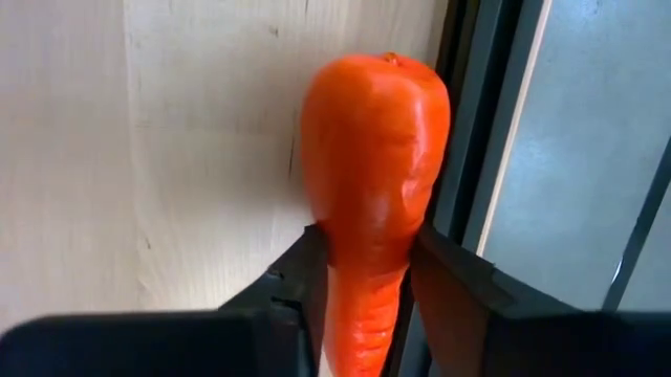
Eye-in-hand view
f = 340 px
What distance is there between the orange carrot near [376, 148] and point [434, 119], in m? Digits only. 0.017
How far off is point [507, 270] from point [153, 114], in m? Digits only. 0.145
Is point [507, 270] farther from the camera than the orange carrot near [376, 148], or is it the other way around? point [507, 270]
